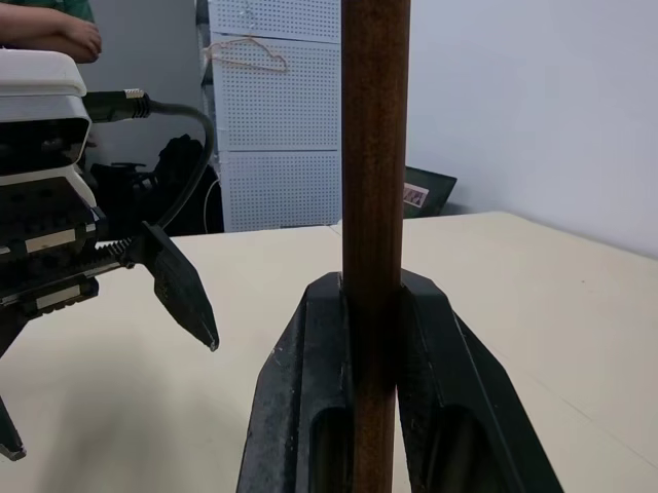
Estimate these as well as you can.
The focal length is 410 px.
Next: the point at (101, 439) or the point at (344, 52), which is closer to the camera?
the point at (344, 52)
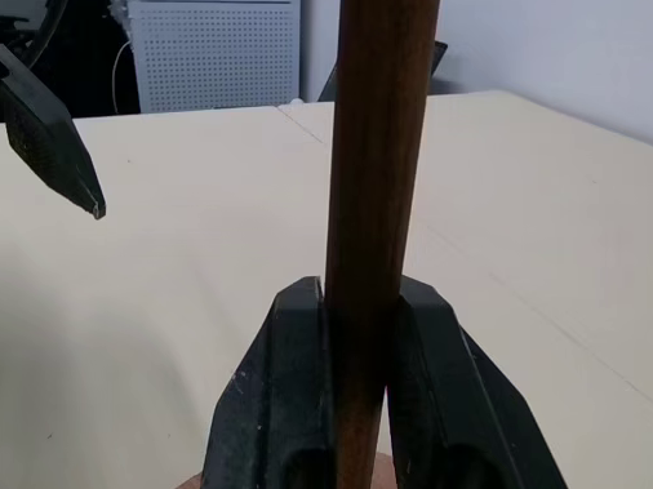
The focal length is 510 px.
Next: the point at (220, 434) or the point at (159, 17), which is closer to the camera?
the point at (220, 434)
